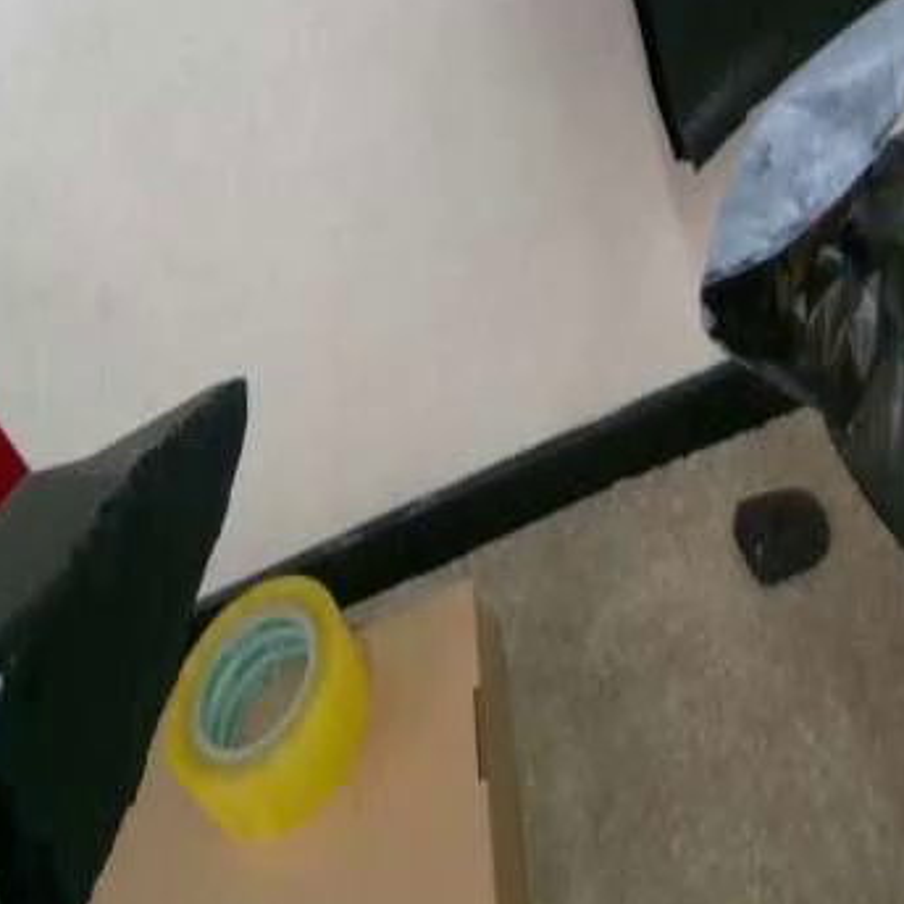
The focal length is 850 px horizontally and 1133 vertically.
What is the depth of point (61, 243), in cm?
51.9
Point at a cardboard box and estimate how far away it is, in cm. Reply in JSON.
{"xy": [406, 879], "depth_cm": 46.7}
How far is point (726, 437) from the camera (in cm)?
64.8
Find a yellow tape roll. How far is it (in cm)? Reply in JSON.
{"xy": [261, 750], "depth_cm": 49.4}
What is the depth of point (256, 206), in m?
0.523
